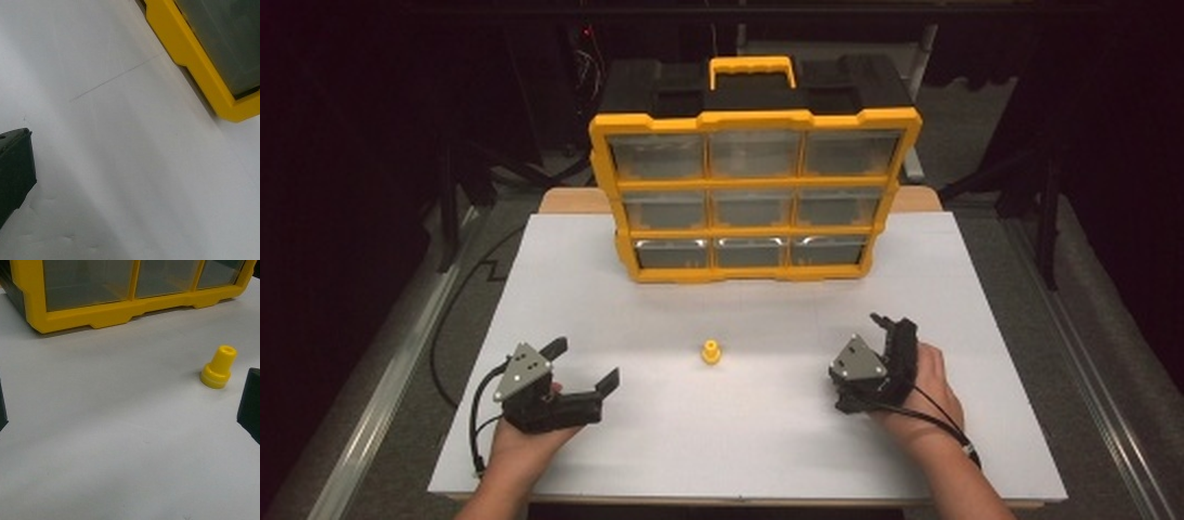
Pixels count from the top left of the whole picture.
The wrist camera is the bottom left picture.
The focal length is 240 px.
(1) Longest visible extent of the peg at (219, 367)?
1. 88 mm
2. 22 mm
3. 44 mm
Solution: 3. 44 mm
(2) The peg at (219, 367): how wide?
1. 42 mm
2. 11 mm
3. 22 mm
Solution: 3. 22 mm
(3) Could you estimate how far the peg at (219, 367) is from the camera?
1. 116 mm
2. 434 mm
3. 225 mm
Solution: 3. 225 mm
